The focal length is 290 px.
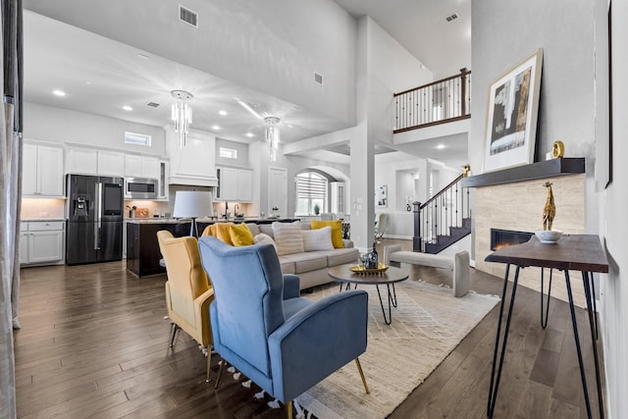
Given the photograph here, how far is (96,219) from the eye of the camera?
620 cm

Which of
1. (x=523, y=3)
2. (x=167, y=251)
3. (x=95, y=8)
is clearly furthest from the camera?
(x=523, y=3)

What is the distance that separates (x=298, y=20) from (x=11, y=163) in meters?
5.54

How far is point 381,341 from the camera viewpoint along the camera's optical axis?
2.47 m

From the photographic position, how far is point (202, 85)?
16.5ft

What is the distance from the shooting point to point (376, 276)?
2.97m

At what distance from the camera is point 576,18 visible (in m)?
3.41

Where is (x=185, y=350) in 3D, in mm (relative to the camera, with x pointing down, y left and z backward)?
(1133, 1026, -2338)

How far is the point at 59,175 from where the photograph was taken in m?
5.96

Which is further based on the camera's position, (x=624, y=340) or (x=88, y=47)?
(x=88, y=47)

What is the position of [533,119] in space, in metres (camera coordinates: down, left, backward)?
(-1.21, -2.93, -3.90)

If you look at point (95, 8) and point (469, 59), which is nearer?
point (95, 8)

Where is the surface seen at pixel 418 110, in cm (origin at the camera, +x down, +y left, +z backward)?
(-283, -298, -832)

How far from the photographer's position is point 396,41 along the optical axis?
8.84 meters

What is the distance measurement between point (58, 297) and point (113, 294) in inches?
24.7

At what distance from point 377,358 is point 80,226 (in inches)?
258

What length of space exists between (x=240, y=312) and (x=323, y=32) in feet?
22.5

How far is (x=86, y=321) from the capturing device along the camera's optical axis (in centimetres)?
294

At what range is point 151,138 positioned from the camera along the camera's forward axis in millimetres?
7387

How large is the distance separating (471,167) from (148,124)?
24.3ft

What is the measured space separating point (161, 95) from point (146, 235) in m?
2.64

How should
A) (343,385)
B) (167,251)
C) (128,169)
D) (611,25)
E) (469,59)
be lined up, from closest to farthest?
(611,25) < (343,385) < (167,251) < (128,169) < (469,59)

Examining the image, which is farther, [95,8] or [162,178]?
[162,178]
